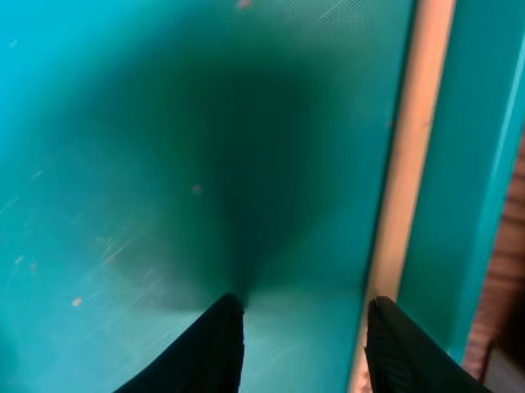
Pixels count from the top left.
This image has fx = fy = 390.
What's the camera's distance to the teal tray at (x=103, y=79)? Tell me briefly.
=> It's 8.6 centimetres away.
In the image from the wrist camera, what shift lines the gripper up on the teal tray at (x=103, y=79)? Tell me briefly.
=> About 4.4 centimetres to the left and 5.4 centimetres up.
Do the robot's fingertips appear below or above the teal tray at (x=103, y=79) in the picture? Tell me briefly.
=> In the picture, the robot's fingertips are below the teal tray at (x=103, y=79).
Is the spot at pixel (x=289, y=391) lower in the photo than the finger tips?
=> Yes.
